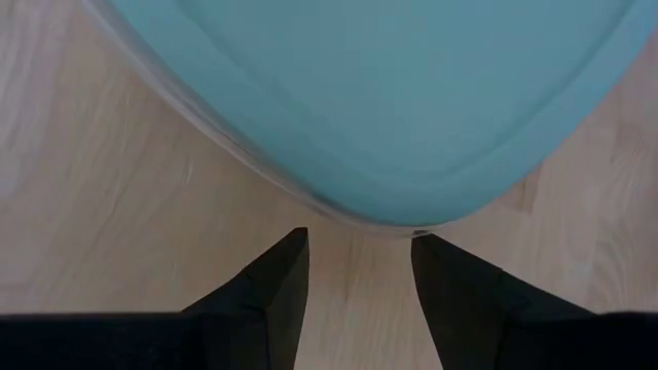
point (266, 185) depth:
15.2 centimeters
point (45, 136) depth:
13.7 centimeters
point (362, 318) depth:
15.4 centimeters
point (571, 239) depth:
17.9 centimeters
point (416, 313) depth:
16.0 centimeters
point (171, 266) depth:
14.1 centimeters
